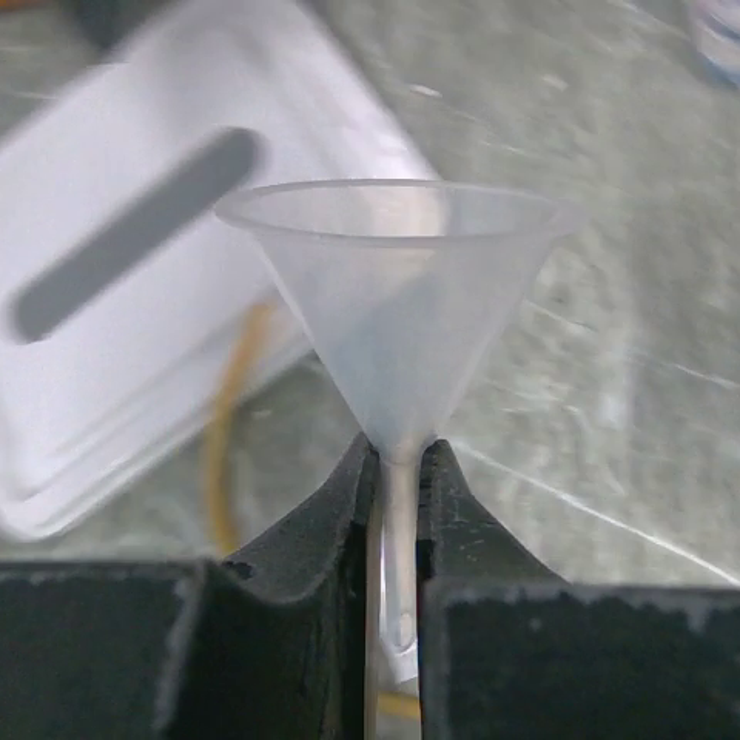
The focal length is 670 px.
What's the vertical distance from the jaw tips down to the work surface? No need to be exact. 166 mm
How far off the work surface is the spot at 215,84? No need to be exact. 15 mm
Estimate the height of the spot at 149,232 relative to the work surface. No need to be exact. 15 mm
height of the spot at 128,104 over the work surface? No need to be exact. 15 mm
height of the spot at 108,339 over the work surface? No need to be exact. 15 mm
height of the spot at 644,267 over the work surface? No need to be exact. 0 mm
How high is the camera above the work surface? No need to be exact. 312 mm
